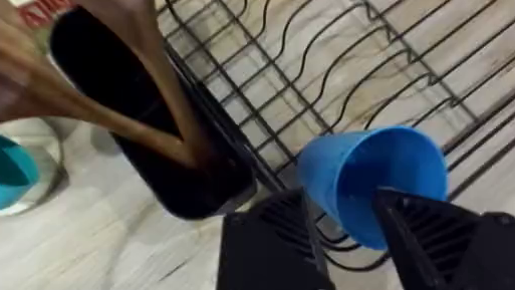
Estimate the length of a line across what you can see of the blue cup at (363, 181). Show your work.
Real size ≈ 7.3 cm
Endpoints: (327, 212), (421, 133)
Size in pixels = sqrt((421 - 327)^2 + (212 - 133)^2) = 123 px
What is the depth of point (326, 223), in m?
0.322
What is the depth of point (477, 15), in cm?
36.0
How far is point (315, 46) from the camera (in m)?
0.353
